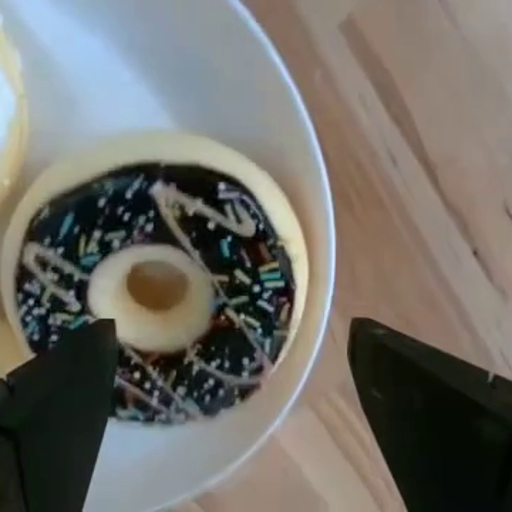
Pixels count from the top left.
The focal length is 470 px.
Input: How far forward must the end effector still travel before its fingertips draw level with the white plate at column 202, row 86 (m)?
Output: 0.026 m
Input: distance left right from fingers to the white plate at column 202, row 86 (m)?
Output: 0.009 m to the left
